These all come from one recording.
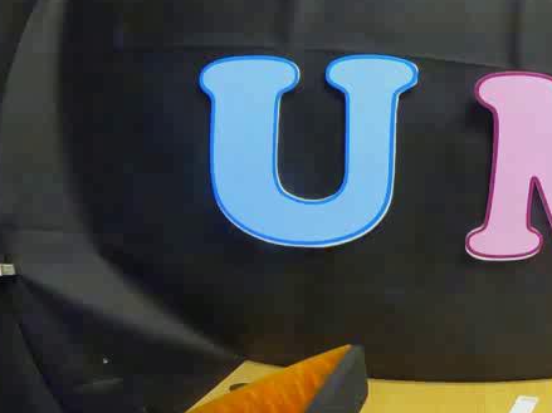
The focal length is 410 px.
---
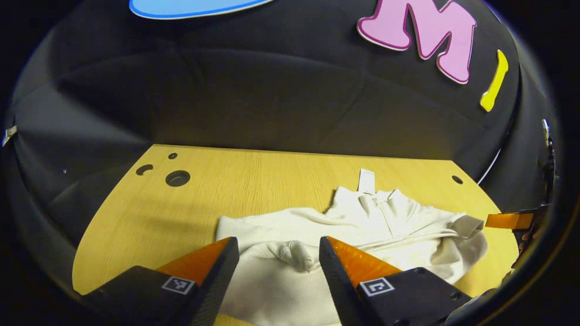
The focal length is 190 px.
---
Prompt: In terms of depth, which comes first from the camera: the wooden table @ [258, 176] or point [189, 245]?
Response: point [189, 245]

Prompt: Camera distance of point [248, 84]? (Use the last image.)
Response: around 30.0 cm

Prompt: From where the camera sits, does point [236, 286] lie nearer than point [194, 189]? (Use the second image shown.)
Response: yes

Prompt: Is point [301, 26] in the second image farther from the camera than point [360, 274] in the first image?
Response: no

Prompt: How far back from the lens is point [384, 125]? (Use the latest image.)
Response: around 39.8 cm

